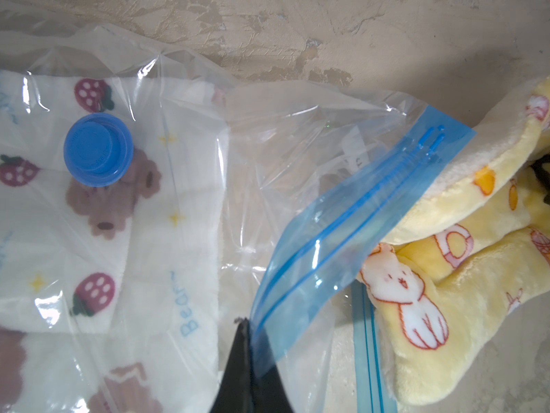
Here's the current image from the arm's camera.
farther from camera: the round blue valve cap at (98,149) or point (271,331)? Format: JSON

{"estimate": "round blue valve cap at (98,149)"}

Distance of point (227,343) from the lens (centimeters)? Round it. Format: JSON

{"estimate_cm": 21}

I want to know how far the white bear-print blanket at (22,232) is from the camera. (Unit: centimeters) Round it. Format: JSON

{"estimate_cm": 16}

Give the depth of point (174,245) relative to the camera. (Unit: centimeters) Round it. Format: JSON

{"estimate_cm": 20}

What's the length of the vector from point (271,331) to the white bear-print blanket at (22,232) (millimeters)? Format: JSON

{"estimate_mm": 202}

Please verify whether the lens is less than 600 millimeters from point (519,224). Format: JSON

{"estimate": true}

